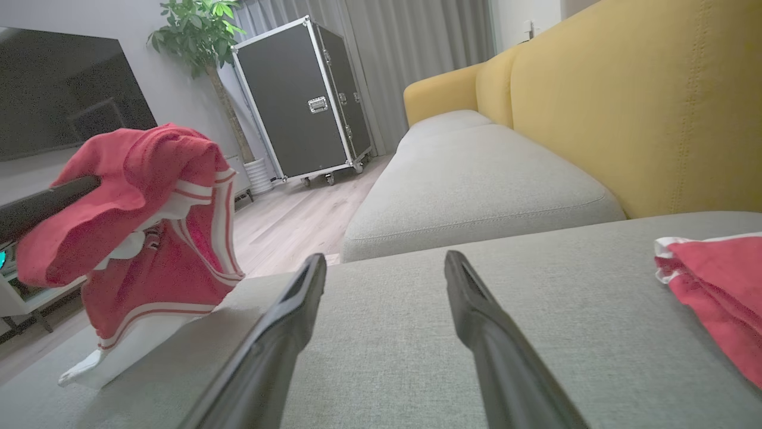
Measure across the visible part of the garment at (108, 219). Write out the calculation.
Physical size ≈ 18.5 cm
Opposite edges: (68, 161), (181, 326)
Size in pixels = √((181 − 68)² + (326 − 161)²) = 200 px
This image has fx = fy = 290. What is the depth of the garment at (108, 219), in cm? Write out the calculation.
Distance from the camera = focal length × physical size / size in pixels = 290 × 18.5 / 200 = 26.8 cm
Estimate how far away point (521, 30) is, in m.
2.009
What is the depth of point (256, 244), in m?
1.794
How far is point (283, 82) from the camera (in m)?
2.423
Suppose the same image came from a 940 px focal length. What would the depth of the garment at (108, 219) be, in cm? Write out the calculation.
Distance from the camera = focal length × physical size / size in pixels = 940 × 18.5 / 200 = 87.0 cm
